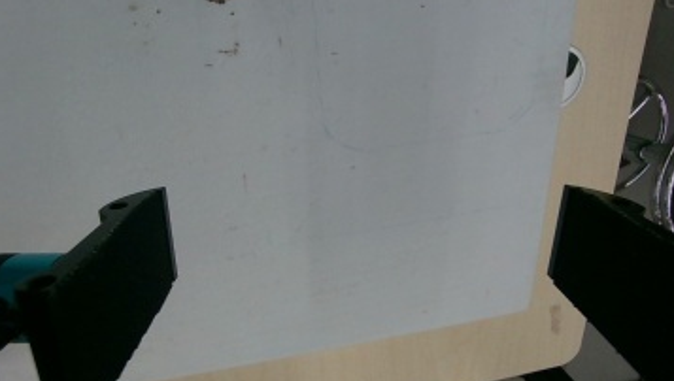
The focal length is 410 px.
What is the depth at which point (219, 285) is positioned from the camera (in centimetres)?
33.3

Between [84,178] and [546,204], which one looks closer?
[84,178]

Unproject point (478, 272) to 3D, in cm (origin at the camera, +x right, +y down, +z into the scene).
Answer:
(13.2, 7.7, 39.5)

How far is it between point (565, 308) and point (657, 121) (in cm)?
95.4

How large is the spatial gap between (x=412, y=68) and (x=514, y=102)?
9.5 centimetres

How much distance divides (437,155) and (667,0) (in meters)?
1.250

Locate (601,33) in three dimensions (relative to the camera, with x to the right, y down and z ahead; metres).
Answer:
(0.224, -0.134, 0.354)

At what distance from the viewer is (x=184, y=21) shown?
254mm

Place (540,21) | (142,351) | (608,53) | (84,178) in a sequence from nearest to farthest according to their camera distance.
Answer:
(84,178) → (540,21) → (142,351) → (608,53)

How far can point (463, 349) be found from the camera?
1.485ft

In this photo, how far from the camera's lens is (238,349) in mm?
363

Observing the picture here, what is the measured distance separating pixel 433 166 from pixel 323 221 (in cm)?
10.0

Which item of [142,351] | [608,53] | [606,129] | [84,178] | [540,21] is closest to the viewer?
[84,178]

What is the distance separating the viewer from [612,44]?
0.362 metres

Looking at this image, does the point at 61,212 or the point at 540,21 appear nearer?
the point at 61,212

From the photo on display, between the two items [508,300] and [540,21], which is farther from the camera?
[508,300]

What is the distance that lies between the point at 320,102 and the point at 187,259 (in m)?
0.159

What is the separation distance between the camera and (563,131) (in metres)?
0.381

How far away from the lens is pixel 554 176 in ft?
1.301

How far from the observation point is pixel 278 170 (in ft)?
1.007

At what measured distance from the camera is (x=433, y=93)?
0.314m

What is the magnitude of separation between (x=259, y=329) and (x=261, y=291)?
0.131ft

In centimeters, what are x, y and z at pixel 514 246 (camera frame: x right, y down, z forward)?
(16.5, 5.2, 39.4)
